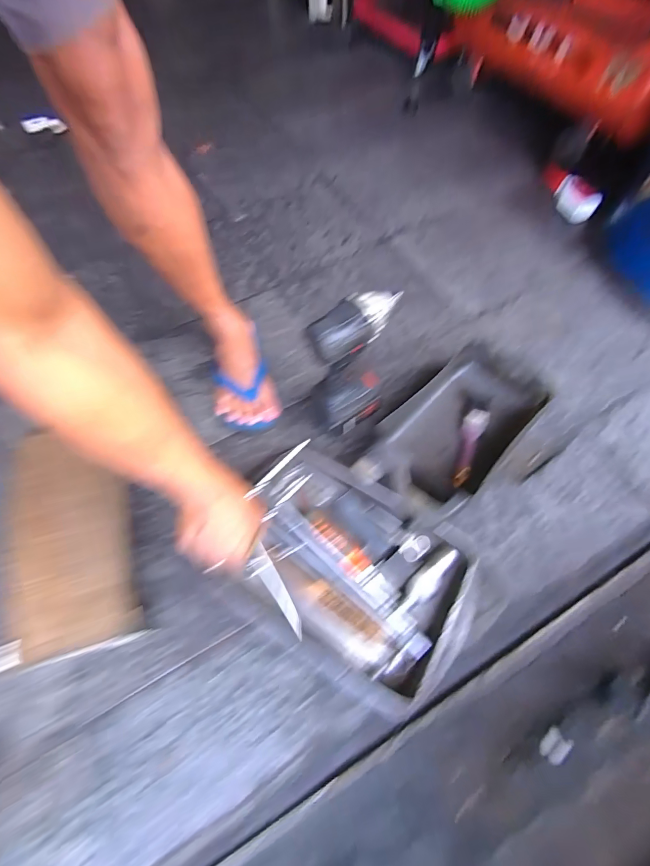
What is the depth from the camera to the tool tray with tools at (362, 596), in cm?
58.1
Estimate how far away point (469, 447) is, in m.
0.677
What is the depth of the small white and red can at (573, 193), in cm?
102.3
